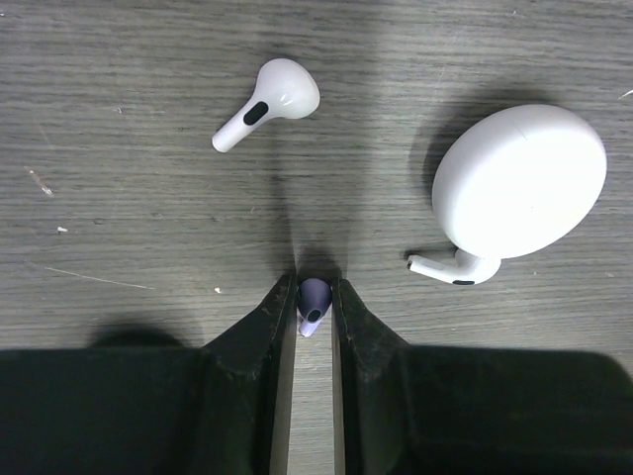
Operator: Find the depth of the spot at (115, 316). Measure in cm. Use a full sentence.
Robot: The camera is separated from the spot at (115, 316) by 15 cm.
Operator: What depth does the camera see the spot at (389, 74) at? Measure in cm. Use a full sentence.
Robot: The spot at (389, 74) is at a depth of 10 cm.
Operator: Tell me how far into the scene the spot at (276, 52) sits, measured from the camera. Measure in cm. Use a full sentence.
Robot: From the viewpoint of this photo, the spot at (276, 52) is 10 cm away.
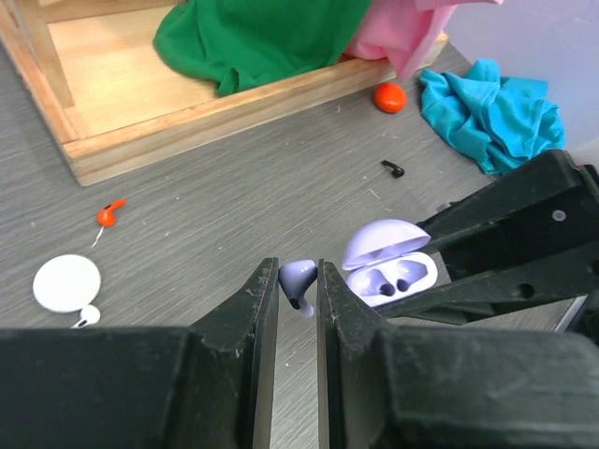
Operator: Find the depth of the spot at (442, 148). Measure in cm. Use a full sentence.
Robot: The camera is separated from the spot at (442, 148) by 54 cm.
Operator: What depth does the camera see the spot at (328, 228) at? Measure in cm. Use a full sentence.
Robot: The spot at (328, 228) is at a depth of 42 cm.
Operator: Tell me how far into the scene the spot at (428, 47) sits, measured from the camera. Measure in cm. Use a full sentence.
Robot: From the viewpoint of this photo, the spot at (428, 47) is 41 cm away.
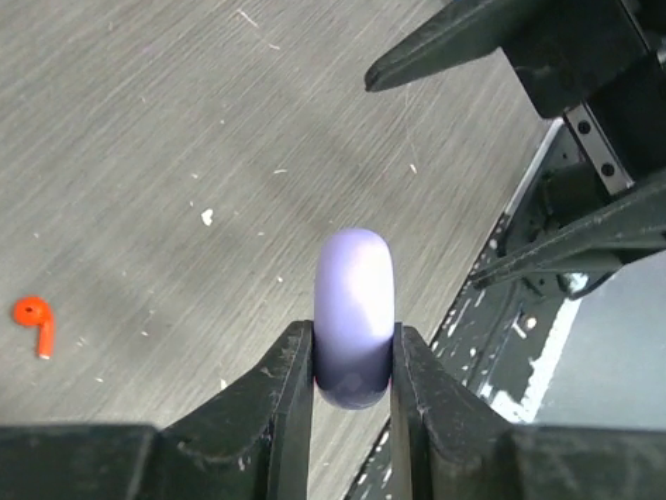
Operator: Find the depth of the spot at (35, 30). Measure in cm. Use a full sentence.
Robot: The camera is separated from the spot at (35, 30) by 32 cm.
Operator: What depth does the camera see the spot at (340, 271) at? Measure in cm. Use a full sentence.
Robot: The spot at (340, 271) is at a depth of 13 cm.
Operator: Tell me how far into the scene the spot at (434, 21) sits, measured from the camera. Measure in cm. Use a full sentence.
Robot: From the viewpoint of this photo, the spot at (434, 21) is 18 cm away.
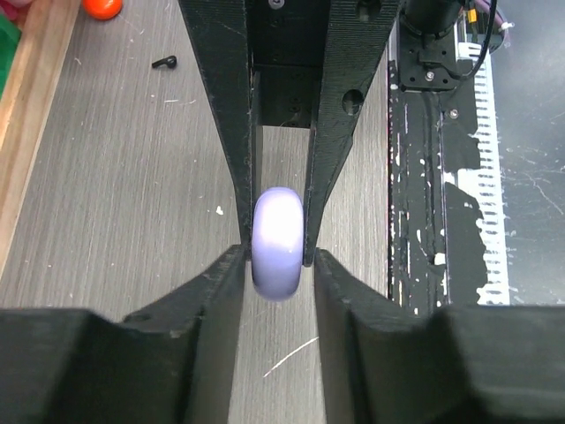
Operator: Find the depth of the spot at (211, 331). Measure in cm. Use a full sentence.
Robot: The camera is separated from the spot at (211, 331) by 9 cm.
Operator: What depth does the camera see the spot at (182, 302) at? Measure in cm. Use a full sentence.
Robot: The spot at (182, 302) is at a depth of 8 cm.
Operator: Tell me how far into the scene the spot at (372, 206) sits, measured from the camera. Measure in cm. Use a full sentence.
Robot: From the viewpoint of this photo, the spot at (372, 206) is 39 cm away.
